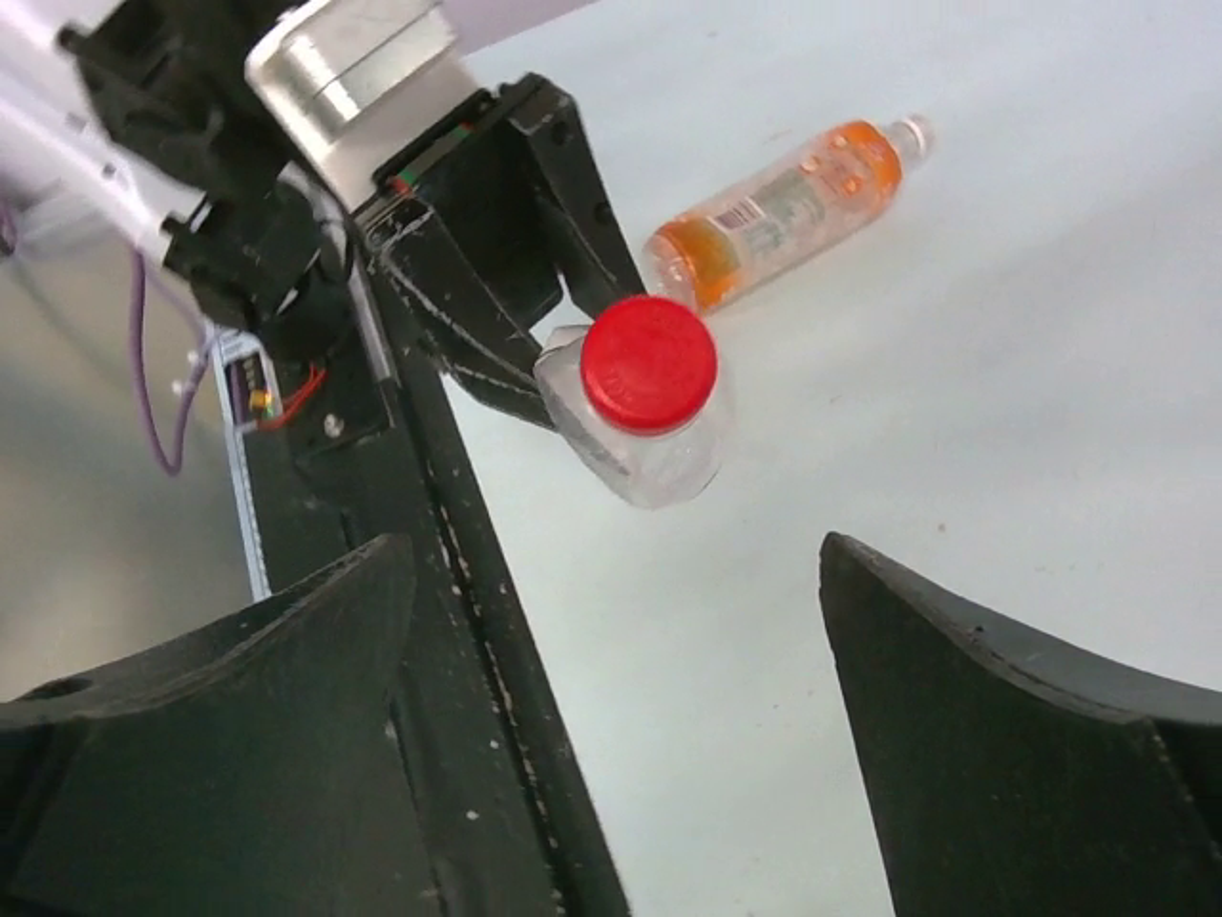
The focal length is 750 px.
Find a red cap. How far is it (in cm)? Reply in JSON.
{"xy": [646, 352], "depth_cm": 16.8}
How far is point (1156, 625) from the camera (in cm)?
40.1
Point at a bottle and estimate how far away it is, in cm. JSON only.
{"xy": [816, 195], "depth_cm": 49.3}
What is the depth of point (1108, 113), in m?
0.551
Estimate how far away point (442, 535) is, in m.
0.487
